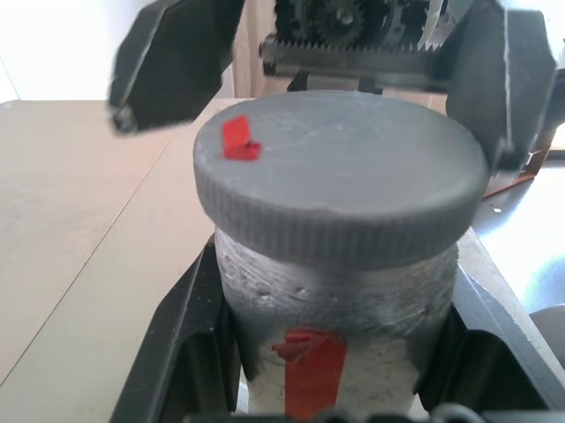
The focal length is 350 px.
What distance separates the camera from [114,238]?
0.349m

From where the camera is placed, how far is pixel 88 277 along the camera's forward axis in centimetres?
30.6

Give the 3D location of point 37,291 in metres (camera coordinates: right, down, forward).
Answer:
(-0.210, 0.068, 0.294)

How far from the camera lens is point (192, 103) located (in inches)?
3.15

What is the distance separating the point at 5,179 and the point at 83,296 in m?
0.272

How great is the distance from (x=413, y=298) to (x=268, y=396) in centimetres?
3.7

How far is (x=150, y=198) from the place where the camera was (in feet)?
1.327

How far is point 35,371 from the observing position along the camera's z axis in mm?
236

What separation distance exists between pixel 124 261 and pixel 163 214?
0.241 feet

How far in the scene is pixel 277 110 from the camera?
0.067 metres

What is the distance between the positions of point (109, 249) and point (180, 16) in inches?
12.25

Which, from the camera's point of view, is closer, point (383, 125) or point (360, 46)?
point (383, 125)

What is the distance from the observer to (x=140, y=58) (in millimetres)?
62

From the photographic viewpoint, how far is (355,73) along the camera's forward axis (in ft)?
0.379

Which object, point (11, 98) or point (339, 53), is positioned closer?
point (339, 53)

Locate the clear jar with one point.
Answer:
(339, 317)

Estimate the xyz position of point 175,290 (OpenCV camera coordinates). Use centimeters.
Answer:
(-2.1, 1.5, 6.8)

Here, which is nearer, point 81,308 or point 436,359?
point 436,359
